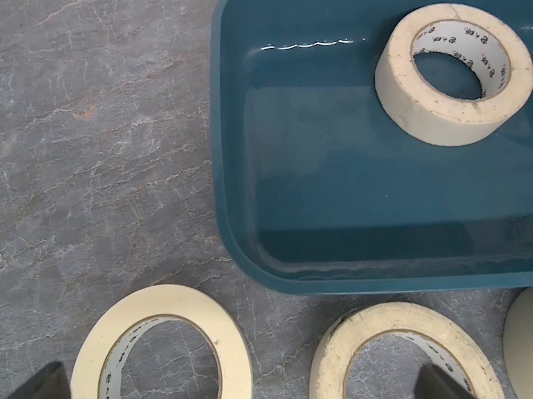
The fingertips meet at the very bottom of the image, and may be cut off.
Tell me the horizontal and vertical moves to align the end effector with the roll at pixel x=449, y=28.

Jog 18.7 cm right and 6.0 cm up.

Would the hand remain short of the roll at pixel x=449, y=28 following a 20 cm forward move along its axis?

Yes.

